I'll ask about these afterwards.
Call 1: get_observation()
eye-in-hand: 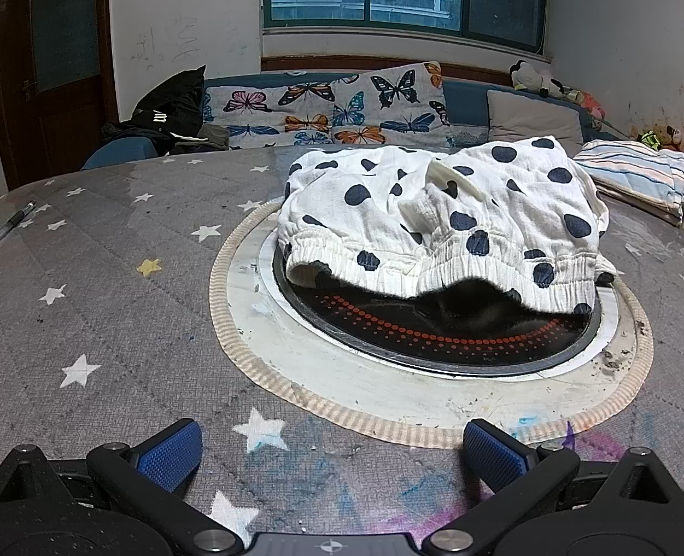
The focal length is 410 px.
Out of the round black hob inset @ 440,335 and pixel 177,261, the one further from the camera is pixel 177,261.
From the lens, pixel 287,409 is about 0.164 m away.
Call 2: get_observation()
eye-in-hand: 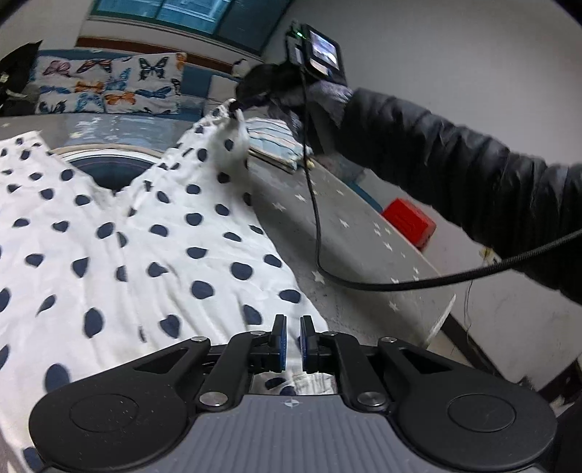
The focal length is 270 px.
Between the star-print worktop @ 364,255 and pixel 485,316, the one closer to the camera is the star-print worktop @ 364,255.
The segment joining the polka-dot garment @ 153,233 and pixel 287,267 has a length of 0.152 m.
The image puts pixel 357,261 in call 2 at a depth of 0.413 m.
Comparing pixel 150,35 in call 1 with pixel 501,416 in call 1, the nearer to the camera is pixel 501,416 in call 1.
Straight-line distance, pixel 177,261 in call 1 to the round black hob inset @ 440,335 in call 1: 0.187 m.
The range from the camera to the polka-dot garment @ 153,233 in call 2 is 0.247 m.
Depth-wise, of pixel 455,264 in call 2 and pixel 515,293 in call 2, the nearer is pixel 515,293 in call 2.
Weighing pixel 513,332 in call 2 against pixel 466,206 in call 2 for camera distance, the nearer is pixel 466,206 in call 2.
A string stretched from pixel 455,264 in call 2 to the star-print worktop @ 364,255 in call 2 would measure 1.555 m.
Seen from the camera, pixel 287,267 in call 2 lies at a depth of 0.309 m.
